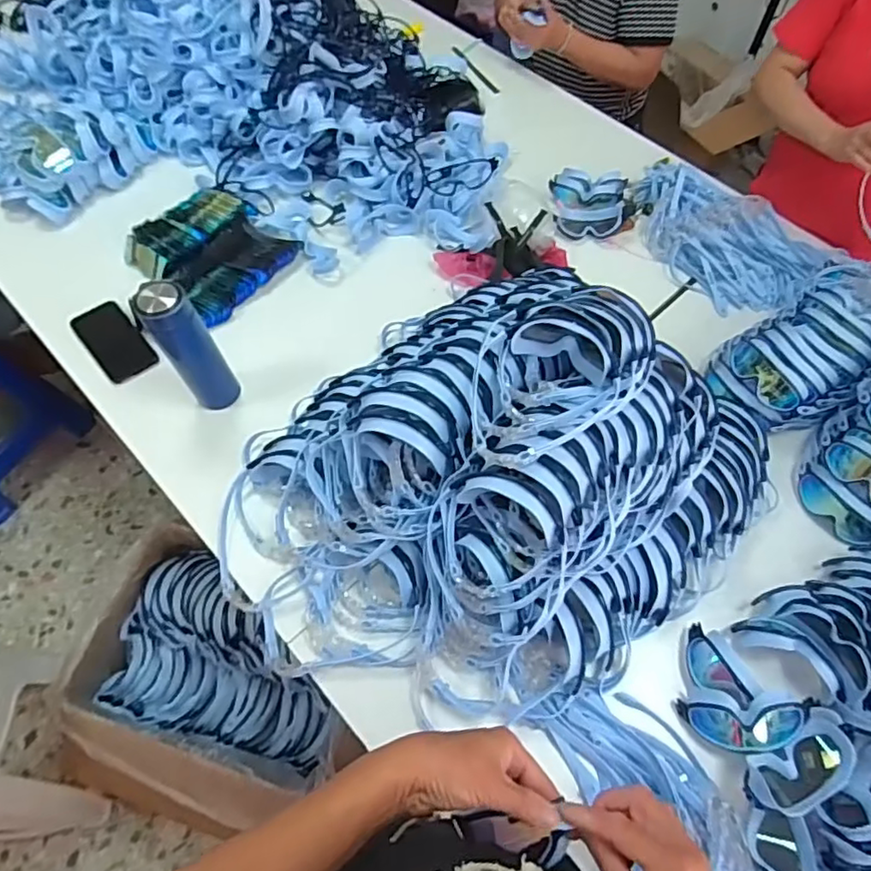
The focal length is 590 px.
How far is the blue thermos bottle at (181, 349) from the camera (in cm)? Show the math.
Edges: (145, 282), (228, 407)
Actual span: about 21.1 cm
Apparent span = sqrt((228 - 145)^2 + (407 - 282)^2) = 150 px
Depth = focal length * actual span / apparent span = 590 * 21.1 / 150 = 83.0 cm
